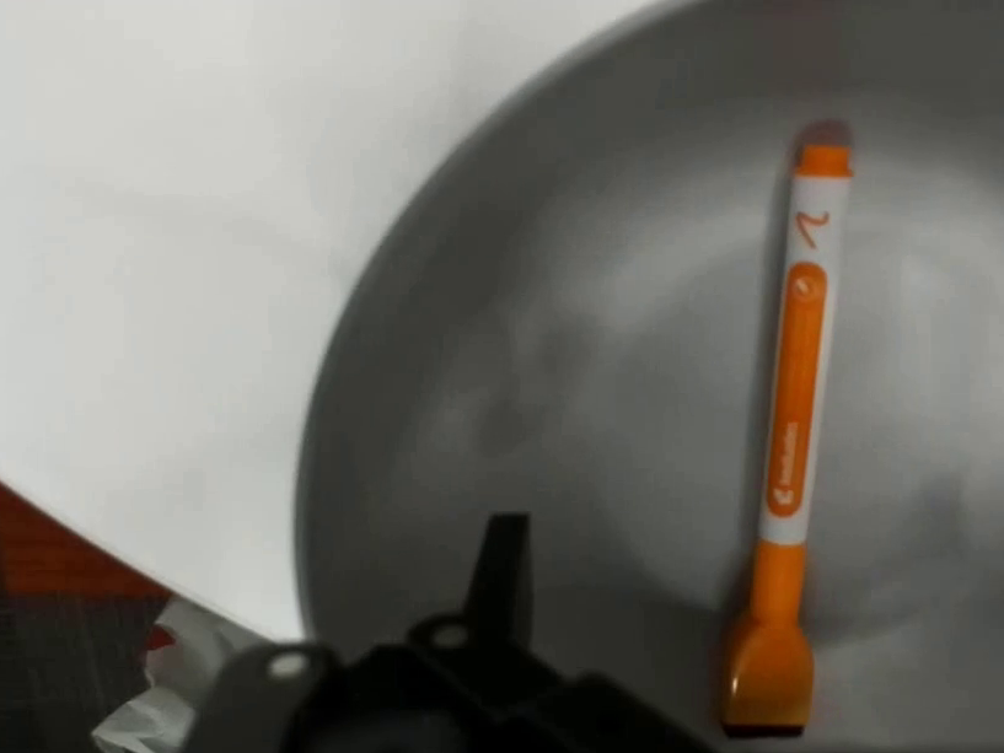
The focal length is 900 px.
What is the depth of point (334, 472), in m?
0.127
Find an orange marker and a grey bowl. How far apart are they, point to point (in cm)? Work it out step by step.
Orange marker: at (799, 381), depth ≈ 16.7 cm
Grey bowl: at (424, 405), depth ≈ 14.3 cm
Offset across the image ≈ 6.5 cm
Depth offset = 16.7 - 14.3 = 2.4 cm
Straight-line distance = √(offset across the image² + depth offset²) = √(6.5² + 2.4²) = 6.9 cm
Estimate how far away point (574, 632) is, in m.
0.181
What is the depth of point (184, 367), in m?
0.186
